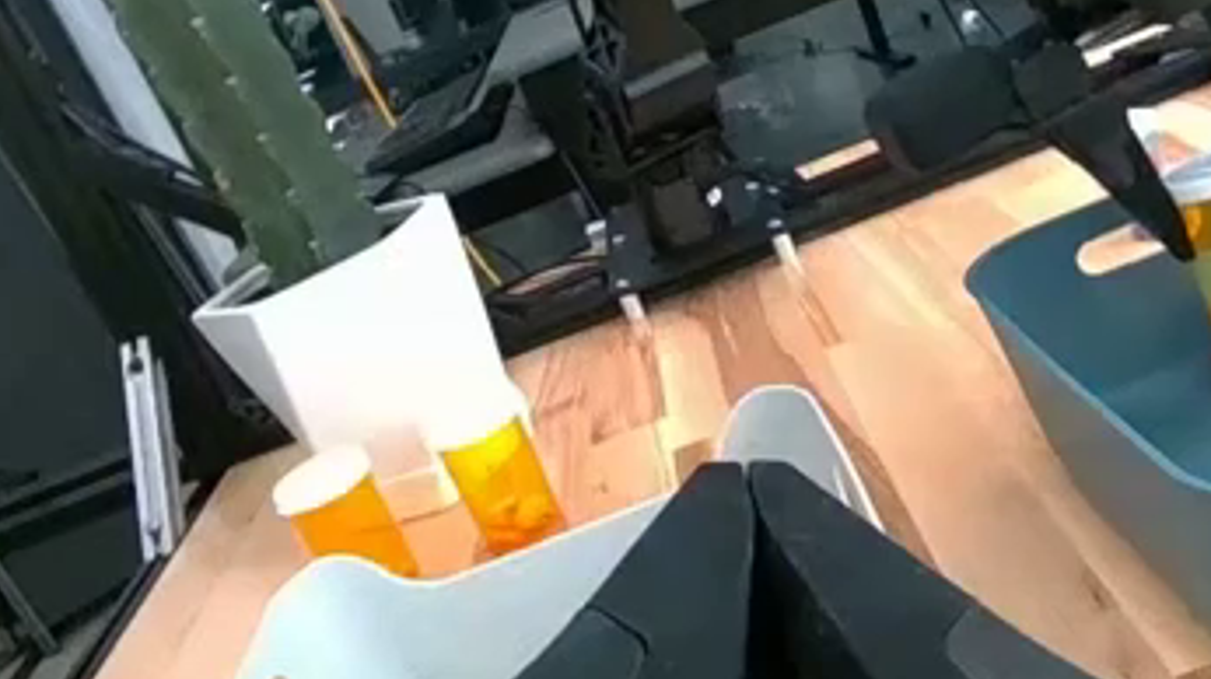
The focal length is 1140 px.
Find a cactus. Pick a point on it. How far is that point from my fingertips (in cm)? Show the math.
Where the fingertips would meet: pixel (762, 501), depth ≈ 10.9 cm
Cactus: pixel (187, 12), depth ≈ 56.7 cm
Ahead = object depth - fingertip depth = 56.7 - 10.9 = 45.8 cm
Right of the fingertips ≈ -24.5 cm
Down from the fingertips ≈ -16.8 cm
Straight-line distance = √(ahead² + right² + down²) = √(45.8² + (-24.5)² + (-16.8)²) = 54.6 cm
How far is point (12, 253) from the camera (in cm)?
243.3
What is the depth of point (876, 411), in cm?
51.2
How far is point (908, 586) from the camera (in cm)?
7.7
